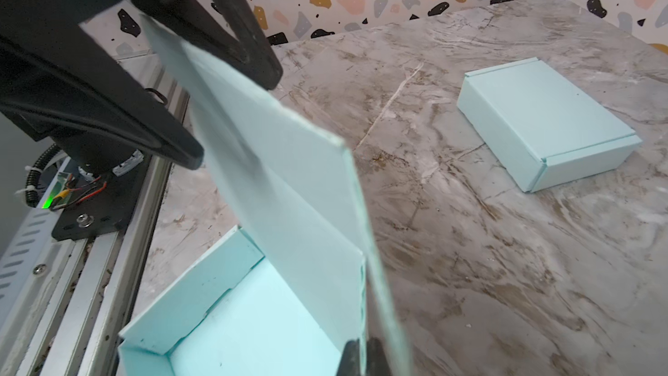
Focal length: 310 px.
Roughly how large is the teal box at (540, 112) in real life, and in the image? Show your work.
Physical span ≈ 15.4 cm
Edges: (504, 64), (589, 175)
Span in pixels = √((589 − 504)² + (175 − 64)²) = 140 px
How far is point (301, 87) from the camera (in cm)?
46.0
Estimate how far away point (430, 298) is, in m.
0.246
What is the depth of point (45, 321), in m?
0.256
